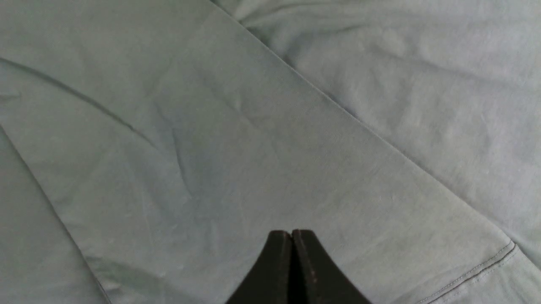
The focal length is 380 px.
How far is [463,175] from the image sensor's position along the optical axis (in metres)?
0.257

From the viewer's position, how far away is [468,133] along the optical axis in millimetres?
258

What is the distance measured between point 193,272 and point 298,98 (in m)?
0.135

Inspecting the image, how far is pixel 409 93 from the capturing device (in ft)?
0.847

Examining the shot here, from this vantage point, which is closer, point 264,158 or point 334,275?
point 334,275

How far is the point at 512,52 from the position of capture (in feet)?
0.850

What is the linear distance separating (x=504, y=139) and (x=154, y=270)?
0.816 ft

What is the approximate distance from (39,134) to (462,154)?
0.933ft

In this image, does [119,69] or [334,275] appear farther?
[119,69]

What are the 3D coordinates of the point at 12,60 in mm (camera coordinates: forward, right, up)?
(262, -182, 67)

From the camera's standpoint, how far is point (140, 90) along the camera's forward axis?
0.849 ft

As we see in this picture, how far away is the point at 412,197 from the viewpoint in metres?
0.257

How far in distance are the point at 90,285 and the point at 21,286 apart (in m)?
0.047

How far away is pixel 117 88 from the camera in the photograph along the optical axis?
0.260 meters

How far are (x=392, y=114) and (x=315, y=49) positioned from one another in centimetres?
6.7

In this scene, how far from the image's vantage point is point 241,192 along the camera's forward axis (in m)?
0.256

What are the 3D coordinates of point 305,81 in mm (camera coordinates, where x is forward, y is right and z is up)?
(259, 18, 53)

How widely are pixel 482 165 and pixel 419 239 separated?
0.213ft

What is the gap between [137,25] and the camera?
0.846ft

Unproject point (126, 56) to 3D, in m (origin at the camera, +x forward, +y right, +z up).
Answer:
(0.259, -0.102, 0.069)

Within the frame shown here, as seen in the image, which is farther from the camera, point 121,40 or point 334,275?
point 121,40
